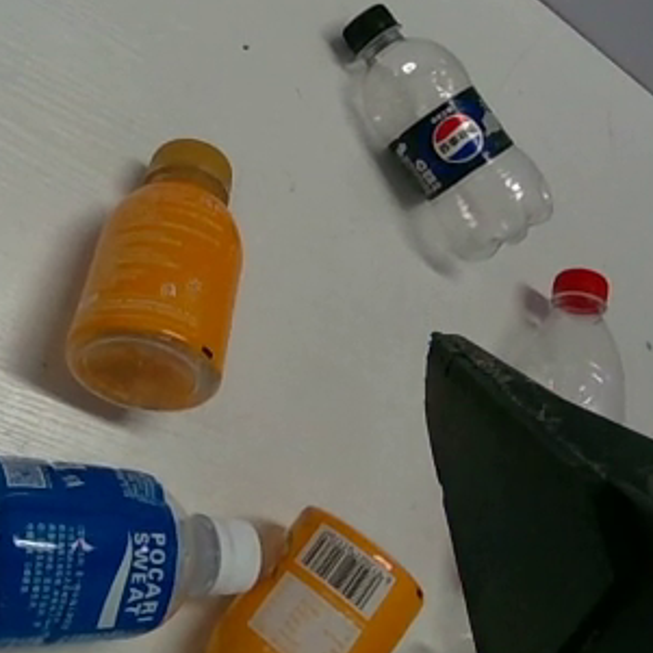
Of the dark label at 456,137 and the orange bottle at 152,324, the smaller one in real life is the dark label.
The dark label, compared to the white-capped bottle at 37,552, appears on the right side in the image.
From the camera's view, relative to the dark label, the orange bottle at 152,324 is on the left.
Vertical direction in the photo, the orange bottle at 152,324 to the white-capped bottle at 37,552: down.
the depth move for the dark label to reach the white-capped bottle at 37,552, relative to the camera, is closer
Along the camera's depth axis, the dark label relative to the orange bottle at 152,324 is farther.
